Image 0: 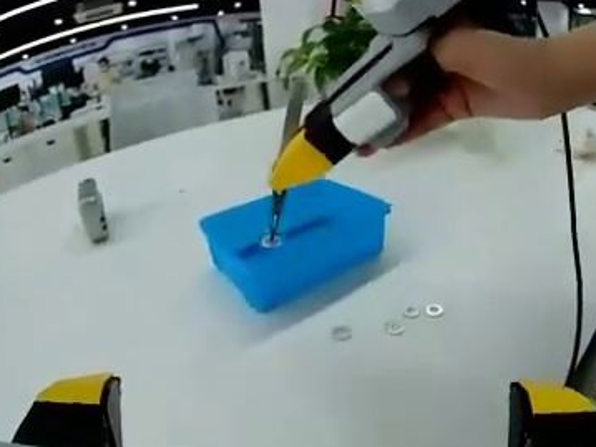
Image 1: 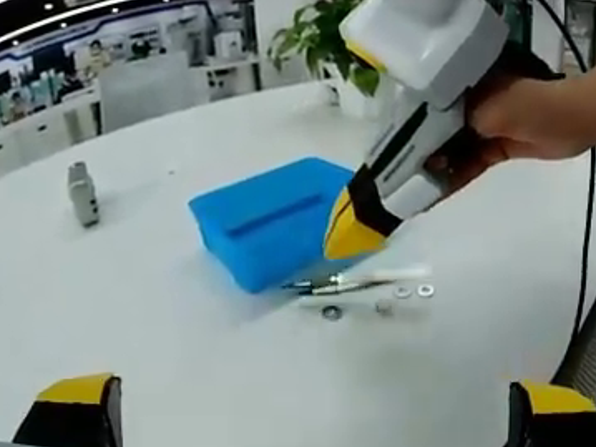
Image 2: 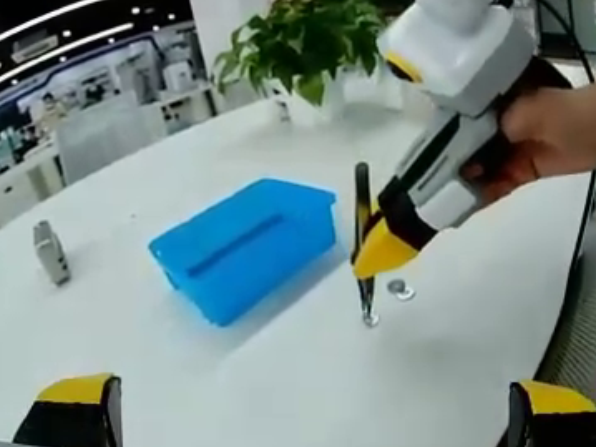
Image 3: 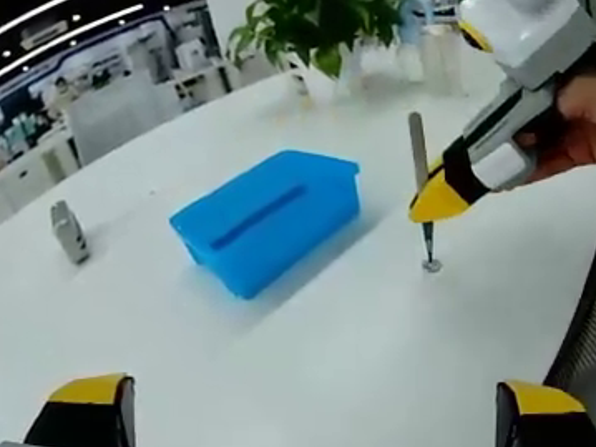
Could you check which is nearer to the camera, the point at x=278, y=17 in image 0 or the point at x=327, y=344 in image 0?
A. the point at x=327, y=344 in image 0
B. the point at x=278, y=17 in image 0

A. the point at x=327, y=344 in image 0

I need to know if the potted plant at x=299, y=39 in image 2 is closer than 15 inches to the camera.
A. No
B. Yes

A. No

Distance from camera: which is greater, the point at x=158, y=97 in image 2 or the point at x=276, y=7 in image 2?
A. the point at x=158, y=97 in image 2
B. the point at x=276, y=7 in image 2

A. the point at x=158, y=97 in image 2

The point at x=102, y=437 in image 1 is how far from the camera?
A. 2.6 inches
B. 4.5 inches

A. 2.6 inches

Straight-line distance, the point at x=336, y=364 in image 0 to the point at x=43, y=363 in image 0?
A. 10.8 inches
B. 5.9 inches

A. 10.8 inches

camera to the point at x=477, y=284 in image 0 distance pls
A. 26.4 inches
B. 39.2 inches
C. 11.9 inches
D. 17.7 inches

C. 11.9 inches

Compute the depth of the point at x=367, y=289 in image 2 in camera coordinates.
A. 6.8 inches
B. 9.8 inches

B. 9.8 inches

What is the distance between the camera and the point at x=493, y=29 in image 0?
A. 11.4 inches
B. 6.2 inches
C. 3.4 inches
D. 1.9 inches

B. 6.2 inches

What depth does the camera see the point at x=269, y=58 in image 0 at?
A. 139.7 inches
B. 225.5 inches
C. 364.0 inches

A. 139.7 inches

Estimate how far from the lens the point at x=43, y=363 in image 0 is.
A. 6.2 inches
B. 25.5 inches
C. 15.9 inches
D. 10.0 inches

D. 10.0 inches

